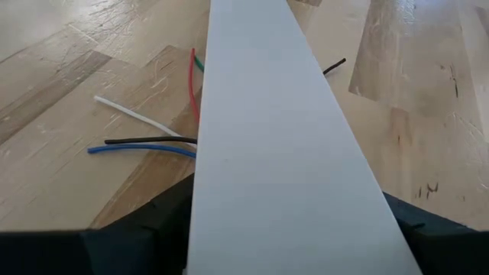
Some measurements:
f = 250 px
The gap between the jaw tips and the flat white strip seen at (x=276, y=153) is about 0.034 meters.
